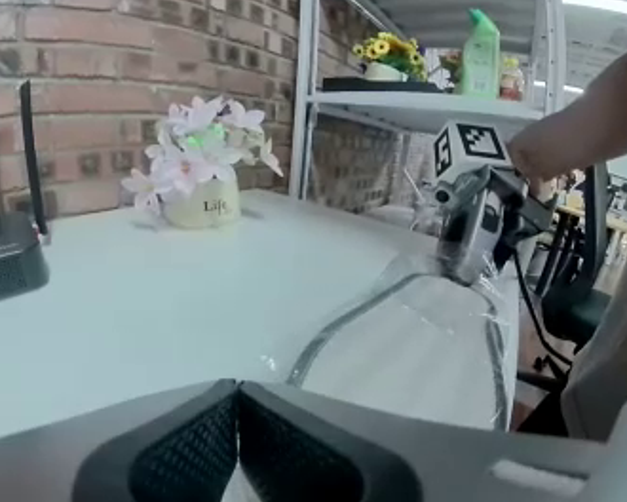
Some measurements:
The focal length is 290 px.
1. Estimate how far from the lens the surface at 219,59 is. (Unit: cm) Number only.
53.7
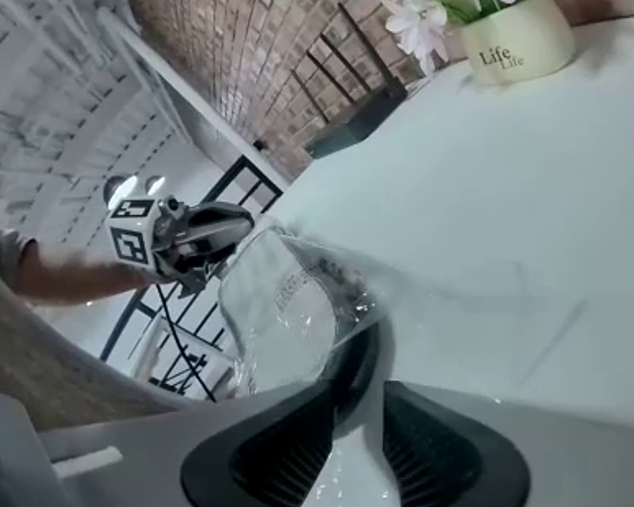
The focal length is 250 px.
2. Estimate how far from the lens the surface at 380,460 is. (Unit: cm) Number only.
8.8
